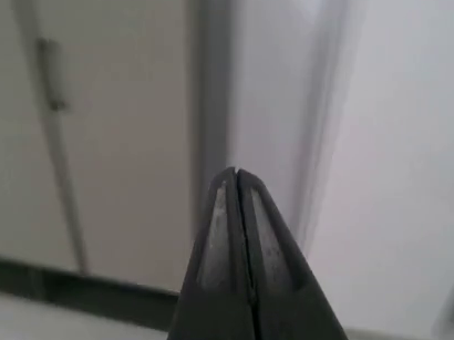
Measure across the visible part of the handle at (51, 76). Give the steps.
Real span ~ 11.2 cm
Edge pixels: (46, 39), (56, 111)
Span in pixels = sqrt((56 - 46)**2 + (111 - 39)**2) = 73 px
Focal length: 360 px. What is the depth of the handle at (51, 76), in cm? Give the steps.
Depth = focal length * real span / span in pixels = 360 * 11.2 / 73 = 55.2 cm
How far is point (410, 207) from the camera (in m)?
0.548
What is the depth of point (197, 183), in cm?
62.4
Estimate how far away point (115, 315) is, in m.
0.871
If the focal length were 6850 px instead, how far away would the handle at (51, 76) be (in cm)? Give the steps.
Depth = focal length * real span / span in pixels = 6850 * 11.2 / 73 = 1051.0 cm
